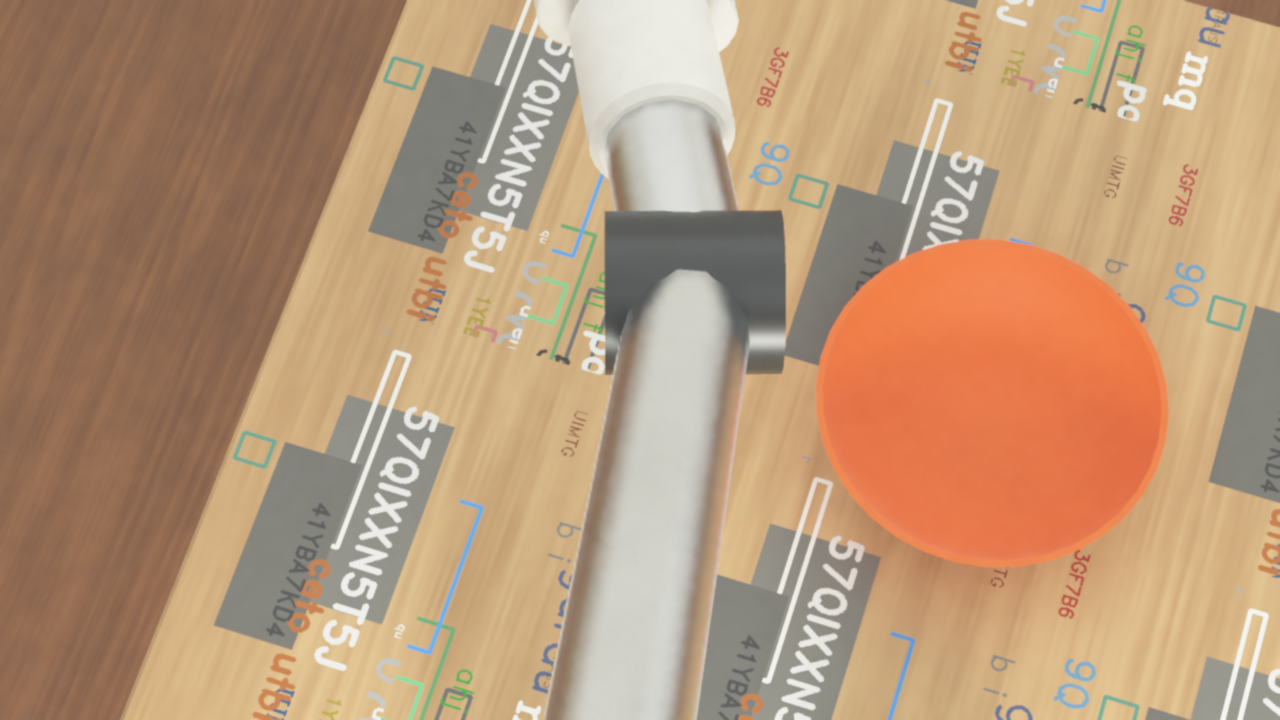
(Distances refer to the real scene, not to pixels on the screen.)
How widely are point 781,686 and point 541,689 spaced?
0.10 m

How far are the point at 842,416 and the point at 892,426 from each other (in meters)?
0.03

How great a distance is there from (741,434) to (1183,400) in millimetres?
194

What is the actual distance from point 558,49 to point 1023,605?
33.3 centimetres

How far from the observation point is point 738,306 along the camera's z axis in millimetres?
949

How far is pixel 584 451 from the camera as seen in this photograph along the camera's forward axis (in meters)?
1.31

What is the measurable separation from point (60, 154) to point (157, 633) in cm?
89.4

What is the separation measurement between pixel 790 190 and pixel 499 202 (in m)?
0.13

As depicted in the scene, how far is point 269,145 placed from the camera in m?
2.12

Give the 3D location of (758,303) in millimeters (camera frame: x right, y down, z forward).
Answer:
(37, -18, 950)

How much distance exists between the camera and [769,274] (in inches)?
37.41

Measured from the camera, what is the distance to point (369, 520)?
4.272 feet

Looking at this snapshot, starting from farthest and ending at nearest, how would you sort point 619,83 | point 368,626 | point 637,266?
point 368,626 → point 619,83 → point 637,266

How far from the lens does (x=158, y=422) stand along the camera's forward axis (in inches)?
80.30

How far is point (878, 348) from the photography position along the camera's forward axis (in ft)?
4.32

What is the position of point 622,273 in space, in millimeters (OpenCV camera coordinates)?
(-5, -27, 950)

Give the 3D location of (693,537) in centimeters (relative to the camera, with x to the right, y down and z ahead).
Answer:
(1.5, 5.0, 85.0)

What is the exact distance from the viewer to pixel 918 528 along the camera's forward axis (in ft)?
4.21

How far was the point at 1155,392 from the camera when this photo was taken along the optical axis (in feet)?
4.23

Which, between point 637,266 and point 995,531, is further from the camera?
point 995,531

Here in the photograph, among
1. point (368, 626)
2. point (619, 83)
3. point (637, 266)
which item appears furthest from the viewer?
point (368, 626)

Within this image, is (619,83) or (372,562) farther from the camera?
(372,562)

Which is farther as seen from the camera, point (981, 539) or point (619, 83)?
point (981, 539)
